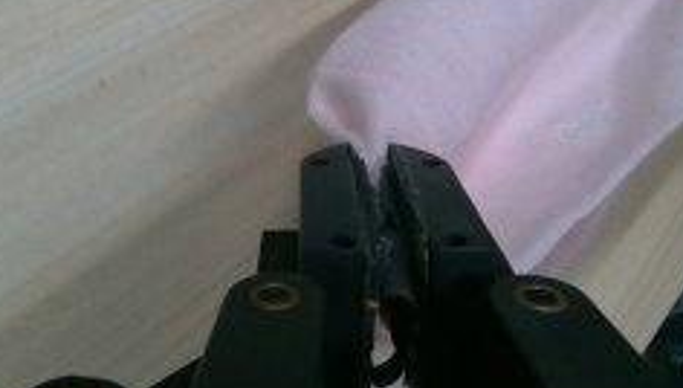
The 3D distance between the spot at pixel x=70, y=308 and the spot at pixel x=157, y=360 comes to 2 cm.
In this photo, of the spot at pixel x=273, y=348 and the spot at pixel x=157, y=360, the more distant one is the spot at pixel x=157, y=360.
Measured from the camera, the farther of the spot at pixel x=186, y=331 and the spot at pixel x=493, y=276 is the spot at pixel x=186, y=331.
